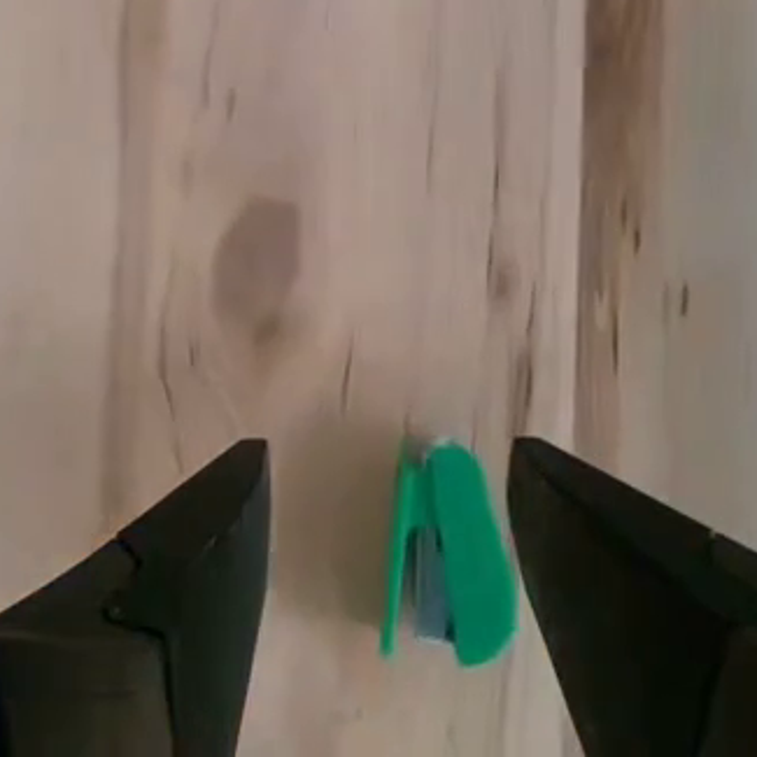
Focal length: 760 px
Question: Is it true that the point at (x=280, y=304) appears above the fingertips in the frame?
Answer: yes

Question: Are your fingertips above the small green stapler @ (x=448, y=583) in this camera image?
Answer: yes

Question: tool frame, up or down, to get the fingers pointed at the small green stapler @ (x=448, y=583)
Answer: down

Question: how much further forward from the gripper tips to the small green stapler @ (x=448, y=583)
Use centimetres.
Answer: 1.5

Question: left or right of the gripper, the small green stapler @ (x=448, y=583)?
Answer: right

